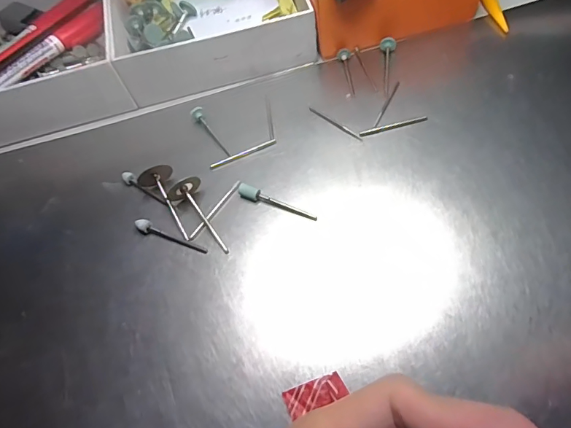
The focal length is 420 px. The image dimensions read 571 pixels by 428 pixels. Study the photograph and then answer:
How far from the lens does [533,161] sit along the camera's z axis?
0.236m

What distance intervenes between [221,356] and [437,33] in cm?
26.0

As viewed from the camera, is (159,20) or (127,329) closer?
(127,329)

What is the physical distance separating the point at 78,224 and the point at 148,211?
0.142 feet

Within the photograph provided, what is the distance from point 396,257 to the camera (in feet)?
0.714

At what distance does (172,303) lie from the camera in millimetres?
225

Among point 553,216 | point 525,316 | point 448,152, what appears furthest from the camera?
point 448,152

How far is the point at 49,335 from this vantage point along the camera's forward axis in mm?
229

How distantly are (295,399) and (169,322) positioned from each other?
0.075 meters

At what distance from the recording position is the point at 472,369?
0.189m

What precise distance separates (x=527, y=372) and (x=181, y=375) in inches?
6.28

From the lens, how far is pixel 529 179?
0.761 ft

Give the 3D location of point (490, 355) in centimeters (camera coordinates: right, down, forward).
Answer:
(9.5, 6.5, 19.1)

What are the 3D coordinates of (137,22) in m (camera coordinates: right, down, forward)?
(-0.107, -0.141, 0.317)

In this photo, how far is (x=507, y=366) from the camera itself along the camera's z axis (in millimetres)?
187

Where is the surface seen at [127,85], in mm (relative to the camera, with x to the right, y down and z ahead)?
(-102, -84, 282)

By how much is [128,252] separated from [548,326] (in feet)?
0.720

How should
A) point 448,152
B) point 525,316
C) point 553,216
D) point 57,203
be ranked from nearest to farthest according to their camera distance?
1. point 525,316
2. point 553,216
3. point 448,152
4. point 57,203

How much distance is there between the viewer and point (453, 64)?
27.9 centimetres

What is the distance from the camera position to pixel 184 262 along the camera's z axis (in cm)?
23.4

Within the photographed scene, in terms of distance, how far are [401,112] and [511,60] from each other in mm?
91

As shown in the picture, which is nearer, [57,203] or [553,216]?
[553,216]

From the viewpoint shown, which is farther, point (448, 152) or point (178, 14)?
point (178, 14)
